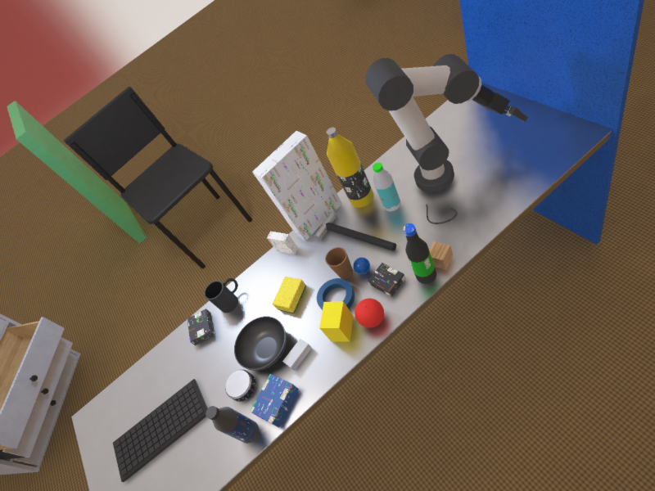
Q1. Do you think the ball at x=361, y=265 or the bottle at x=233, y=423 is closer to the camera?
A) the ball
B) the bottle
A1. B

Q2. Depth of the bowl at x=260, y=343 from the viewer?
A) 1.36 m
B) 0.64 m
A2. A

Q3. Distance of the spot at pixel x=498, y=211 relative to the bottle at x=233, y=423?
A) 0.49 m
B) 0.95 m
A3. B

